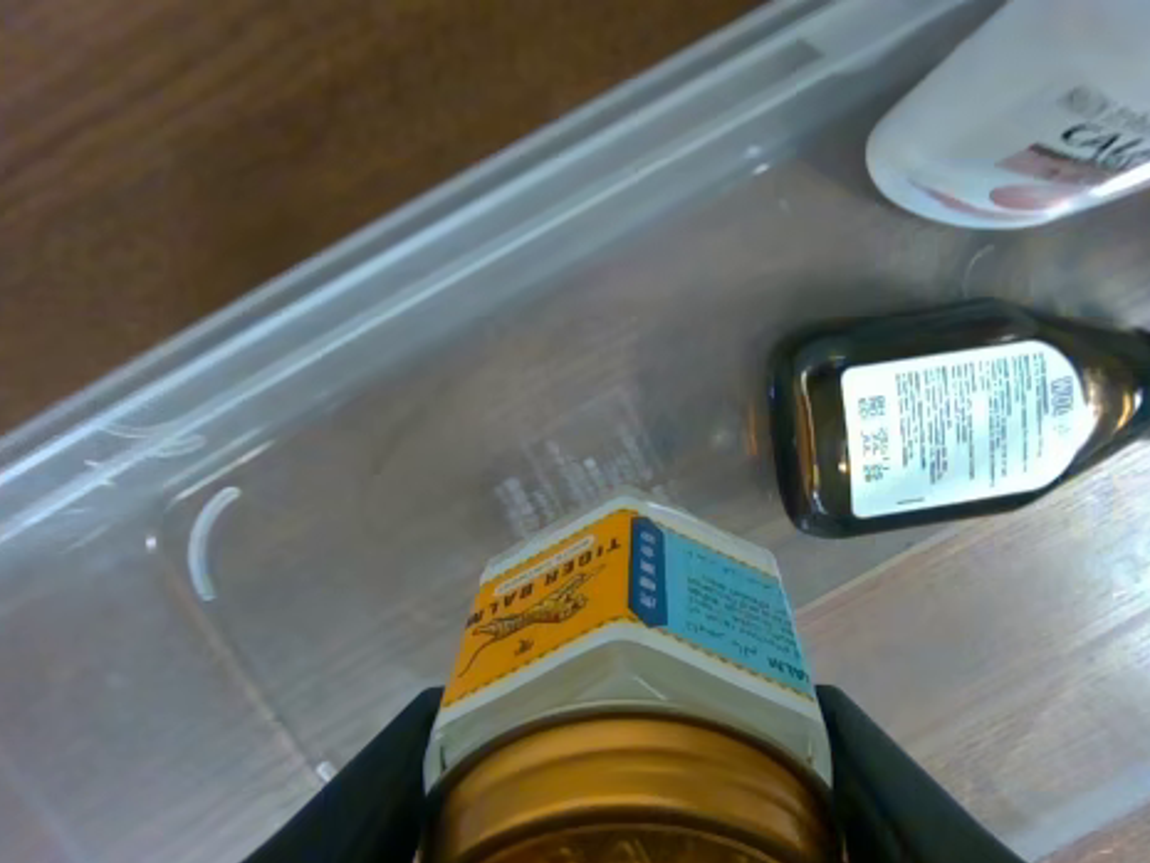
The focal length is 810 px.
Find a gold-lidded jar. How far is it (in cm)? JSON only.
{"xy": [607, 799], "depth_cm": 6.3}
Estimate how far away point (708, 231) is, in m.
0.21
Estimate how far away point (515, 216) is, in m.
0.20
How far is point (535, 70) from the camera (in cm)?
20.1
